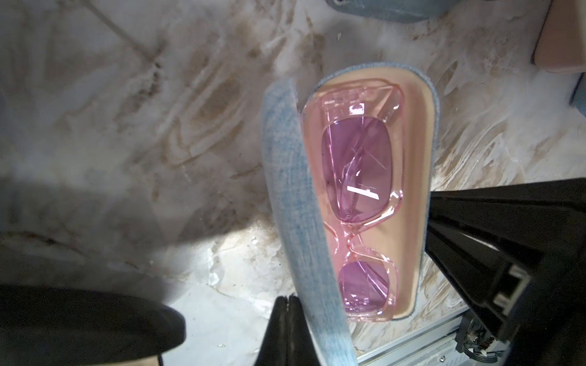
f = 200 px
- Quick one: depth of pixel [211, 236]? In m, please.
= 0.119
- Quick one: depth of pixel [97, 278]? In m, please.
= 0.104
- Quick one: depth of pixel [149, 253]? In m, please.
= 0.109
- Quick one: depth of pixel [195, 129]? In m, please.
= 0.100
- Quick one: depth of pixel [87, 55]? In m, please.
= 0.079
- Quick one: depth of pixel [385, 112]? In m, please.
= 0.094
